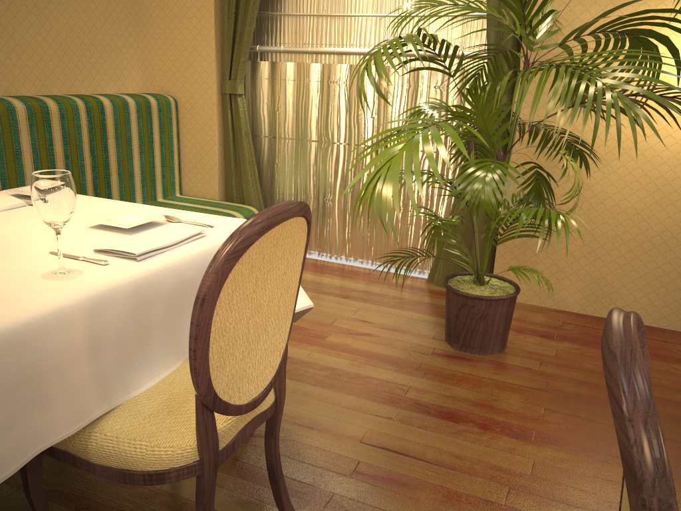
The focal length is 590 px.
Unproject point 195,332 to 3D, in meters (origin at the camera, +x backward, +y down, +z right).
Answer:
(-1.07, 0.14, -0.26)

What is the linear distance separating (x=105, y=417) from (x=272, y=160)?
2872 mm

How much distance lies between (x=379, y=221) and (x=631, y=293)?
150cm

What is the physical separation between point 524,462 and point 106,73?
10.3 feet

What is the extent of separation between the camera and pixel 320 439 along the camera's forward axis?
6.66 ft

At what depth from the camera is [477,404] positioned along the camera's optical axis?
7.50 feet

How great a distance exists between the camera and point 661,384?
2500 millimetres

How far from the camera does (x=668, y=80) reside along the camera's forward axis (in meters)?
2.79

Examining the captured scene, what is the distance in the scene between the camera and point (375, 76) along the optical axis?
355cm

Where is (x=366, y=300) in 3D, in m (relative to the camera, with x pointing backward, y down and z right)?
(-3.29, 0.25, 0.15)

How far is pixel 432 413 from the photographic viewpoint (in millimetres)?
2214

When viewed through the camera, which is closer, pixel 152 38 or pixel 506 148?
pixel 506 148

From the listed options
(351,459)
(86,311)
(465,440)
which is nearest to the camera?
(86,311)

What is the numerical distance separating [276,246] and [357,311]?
1.93 metres

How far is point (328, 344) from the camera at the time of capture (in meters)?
2.73

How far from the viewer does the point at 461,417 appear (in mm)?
2196

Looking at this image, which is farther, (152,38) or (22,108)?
(152,38)

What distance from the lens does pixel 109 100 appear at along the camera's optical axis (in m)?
3.41

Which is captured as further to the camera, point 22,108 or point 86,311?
point 22,108

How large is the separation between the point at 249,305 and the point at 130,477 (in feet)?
1.42

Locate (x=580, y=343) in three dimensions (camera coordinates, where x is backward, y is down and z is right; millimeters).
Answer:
(-2855, 427, 1160)

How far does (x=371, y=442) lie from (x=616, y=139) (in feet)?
6.51

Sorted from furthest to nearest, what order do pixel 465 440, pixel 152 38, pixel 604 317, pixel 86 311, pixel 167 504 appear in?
pixel 152 38
pixel 604 317
pixel 465 440
pixel 167 504
pixel 86 311
